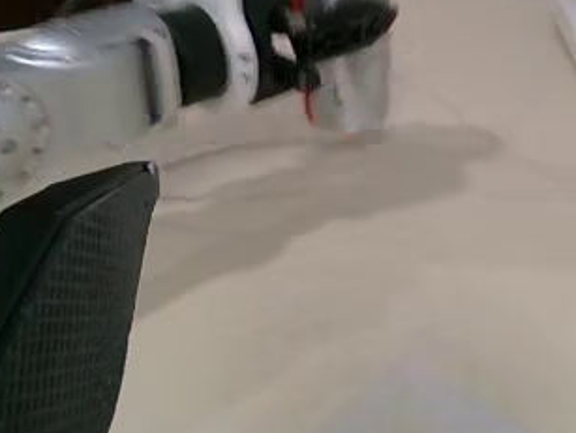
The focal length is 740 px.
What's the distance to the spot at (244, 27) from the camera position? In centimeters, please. 34 cm.
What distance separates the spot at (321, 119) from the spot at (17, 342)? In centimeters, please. 36 cm.
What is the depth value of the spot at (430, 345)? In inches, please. 12 in.
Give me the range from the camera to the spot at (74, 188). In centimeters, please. 9 cm.
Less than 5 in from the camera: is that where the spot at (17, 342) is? Yes.
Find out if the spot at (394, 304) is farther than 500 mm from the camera No.
